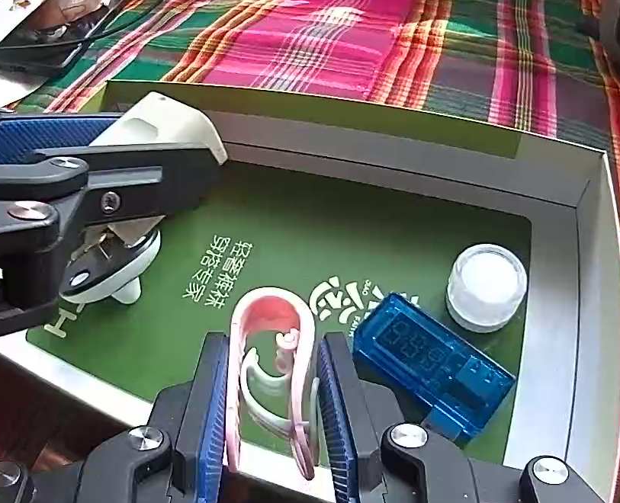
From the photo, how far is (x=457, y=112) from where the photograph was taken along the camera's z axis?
0.771 feet

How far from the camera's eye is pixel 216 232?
0.637 ft

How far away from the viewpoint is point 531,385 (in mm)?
146

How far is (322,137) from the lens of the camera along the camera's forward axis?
0.204m

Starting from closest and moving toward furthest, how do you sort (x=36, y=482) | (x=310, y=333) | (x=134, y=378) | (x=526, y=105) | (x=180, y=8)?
(x=36, y=482) < (x=310, y=333) < (x=134, y=378) < (x=526, y=105) < (x=180, y=8)

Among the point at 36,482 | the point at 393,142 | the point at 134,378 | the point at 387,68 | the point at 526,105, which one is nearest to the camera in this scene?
the point at 36,482

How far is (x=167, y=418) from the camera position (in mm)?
86

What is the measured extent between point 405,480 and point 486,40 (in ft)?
0.930

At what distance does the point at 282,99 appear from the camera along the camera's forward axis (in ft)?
0.642

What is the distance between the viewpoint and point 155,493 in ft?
0.228

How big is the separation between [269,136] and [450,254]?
0.097 metres

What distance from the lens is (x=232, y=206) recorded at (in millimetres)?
203

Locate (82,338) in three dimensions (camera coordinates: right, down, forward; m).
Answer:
(-0.089, 0.035, 0.167)

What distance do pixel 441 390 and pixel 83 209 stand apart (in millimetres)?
113

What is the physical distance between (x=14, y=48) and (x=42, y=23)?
47 mm

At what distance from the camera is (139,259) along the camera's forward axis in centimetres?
16.2

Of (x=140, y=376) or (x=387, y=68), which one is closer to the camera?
(x=140, y=376)

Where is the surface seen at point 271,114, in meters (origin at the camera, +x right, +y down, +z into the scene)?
(-0.017, -0.061, 0.203)

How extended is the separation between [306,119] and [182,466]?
159mm

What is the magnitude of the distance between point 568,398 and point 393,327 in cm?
7.1

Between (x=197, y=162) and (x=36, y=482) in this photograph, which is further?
(x=197, y=162)

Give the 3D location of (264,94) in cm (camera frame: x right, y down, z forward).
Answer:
(-1.9, -6.9, 19.7)

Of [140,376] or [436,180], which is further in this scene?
[436,180]
